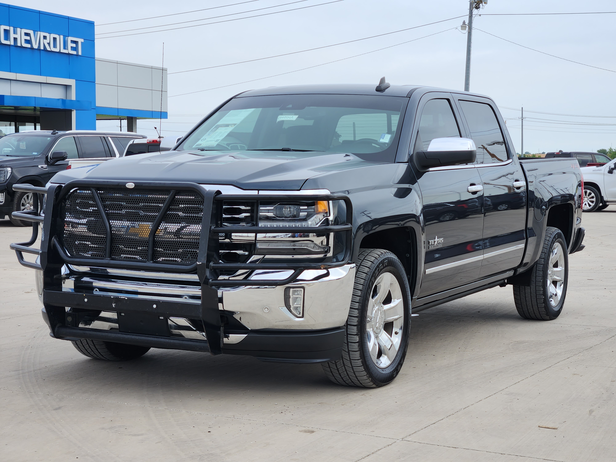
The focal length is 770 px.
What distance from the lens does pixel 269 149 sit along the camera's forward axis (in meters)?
5.33

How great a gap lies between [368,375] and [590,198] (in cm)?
2221

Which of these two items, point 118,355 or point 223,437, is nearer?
point 223,437

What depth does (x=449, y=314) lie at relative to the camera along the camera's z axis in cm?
761

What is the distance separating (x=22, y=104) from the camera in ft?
105

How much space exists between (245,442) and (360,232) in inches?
53.1

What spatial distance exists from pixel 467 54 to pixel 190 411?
33498 mm

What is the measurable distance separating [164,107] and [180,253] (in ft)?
149

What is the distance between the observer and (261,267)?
4043 mm

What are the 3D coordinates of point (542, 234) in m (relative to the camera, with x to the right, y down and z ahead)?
(2.14, 0.03, 7.04)

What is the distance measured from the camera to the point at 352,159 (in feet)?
16.2

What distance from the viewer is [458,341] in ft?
20.6

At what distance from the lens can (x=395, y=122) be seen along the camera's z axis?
5.39 meters

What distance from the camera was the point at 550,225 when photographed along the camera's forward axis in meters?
7.90

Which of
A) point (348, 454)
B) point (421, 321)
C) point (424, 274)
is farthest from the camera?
point (421, 321)

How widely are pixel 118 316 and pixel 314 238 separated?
3.97 ft

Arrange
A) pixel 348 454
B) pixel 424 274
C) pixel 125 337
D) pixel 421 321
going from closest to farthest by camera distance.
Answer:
pixel 348 454
pixel 125 337
pixel 424 274
pixel 421 321

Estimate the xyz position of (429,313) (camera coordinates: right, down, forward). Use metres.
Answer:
(1.21, 0.82, 7.74)

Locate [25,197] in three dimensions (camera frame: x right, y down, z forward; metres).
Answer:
(-5.82, -0.68, 15.90)

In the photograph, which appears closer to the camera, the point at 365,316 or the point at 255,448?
the point at 255,448

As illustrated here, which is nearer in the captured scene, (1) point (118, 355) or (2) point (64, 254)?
(2) point (64, 254)

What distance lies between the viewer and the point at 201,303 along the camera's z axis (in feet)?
13.3

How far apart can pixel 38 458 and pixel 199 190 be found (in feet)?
4.95
